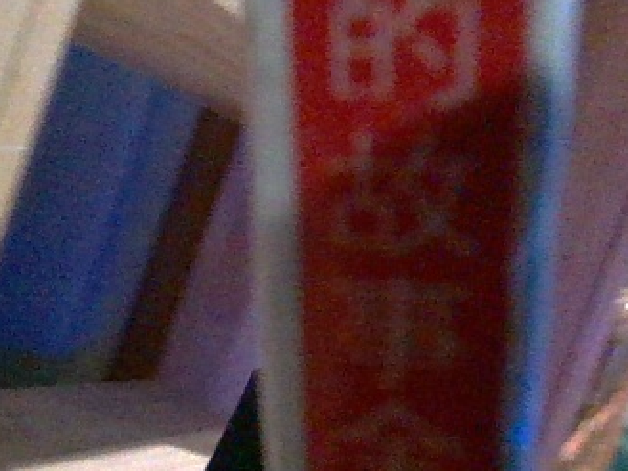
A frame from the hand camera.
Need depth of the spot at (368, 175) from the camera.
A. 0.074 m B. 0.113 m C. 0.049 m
C
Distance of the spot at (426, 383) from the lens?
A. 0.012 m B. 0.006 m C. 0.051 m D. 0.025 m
C
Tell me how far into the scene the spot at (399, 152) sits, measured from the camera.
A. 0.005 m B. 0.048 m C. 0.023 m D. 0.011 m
B
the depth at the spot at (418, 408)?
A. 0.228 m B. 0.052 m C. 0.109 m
B
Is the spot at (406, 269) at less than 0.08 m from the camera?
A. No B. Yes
B
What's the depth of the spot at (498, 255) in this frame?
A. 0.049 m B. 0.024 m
A
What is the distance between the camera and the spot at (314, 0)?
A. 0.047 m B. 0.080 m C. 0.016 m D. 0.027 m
A
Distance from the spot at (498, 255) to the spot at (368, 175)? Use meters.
0.009 m
